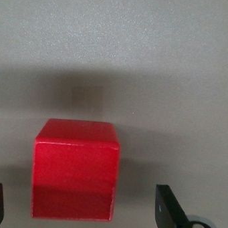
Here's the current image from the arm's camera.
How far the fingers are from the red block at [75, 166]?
Distance is 4.0 cm.
